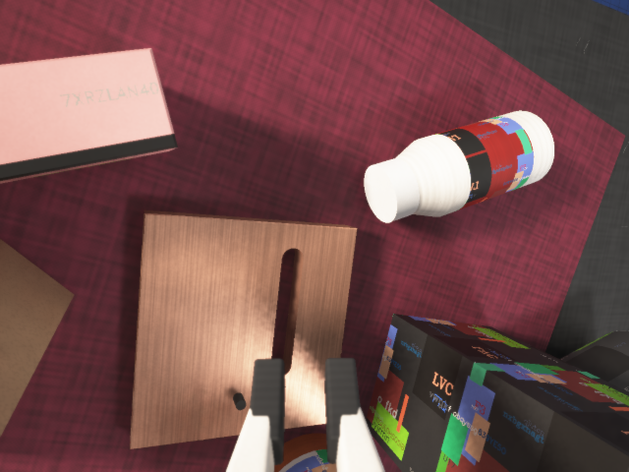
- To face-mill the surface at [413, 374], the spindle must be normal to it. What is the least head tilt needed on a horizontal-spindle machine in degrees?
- 0°
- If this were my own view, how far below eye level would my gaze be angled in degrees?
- 66°
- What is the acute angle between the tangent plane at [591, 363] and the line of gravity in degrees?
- 2°
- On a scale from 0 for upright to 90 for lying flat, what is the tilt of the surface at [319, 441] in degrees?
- 0°
